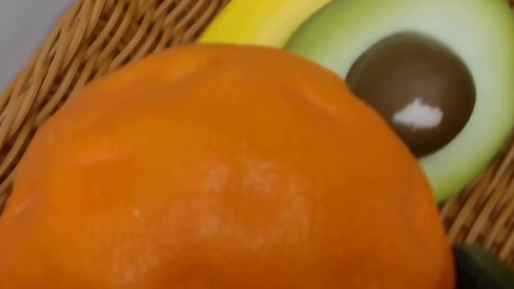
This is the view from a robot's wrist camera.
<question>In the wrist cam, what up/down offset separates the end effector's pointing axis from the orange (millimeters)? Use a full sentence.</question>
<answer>The TCP, moving up or down in the tool frame to center on the orange, needs to go 24mm up.</answer>
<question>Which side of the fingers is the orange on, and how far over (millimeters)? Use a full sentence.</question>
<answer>Taken left-right from the claw, the orange is located 6mm to the right.</answer>
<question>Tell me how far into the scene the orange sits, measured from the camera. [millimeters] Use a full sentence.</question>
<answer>From where the picture was taken, the orange is about 86mm away.</answer>
